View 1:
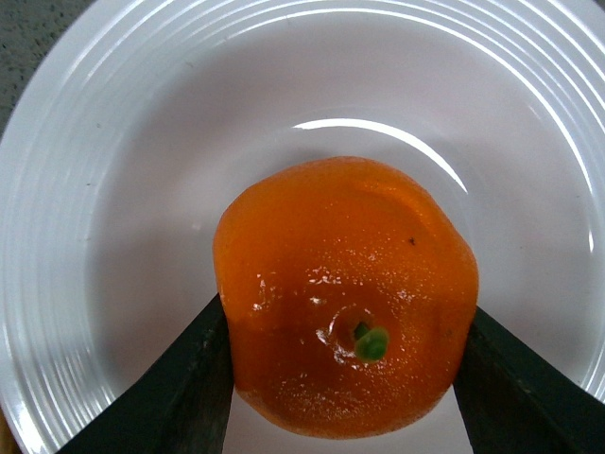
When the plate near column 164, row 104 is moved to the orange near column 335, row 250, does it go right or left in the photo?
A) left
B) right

B

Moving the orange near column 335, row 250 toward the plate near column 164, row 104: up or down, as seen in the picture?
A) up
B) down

A

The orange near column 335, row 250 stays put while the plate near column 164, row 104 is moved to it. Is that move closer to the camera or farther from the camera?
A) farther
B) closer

B

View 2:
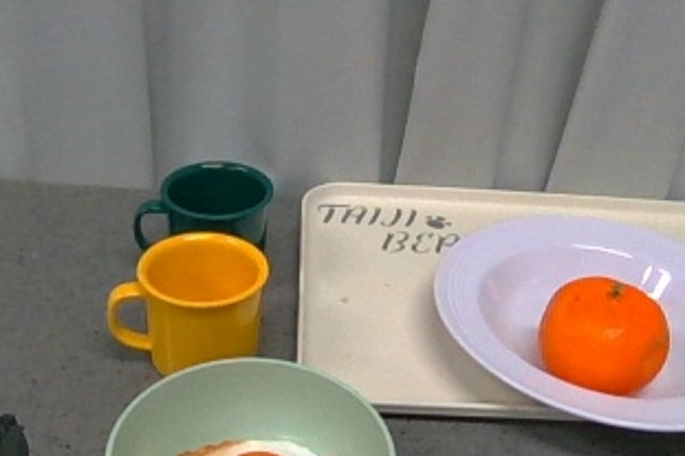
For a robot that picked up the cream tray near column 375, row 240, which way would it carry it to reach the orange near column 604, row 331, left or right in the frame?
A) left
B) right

B

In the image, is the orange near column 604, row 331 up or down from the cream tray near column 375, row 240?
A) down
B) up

A

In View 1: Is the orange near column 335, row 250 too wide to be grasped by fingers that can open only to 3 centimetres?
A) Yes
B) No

A

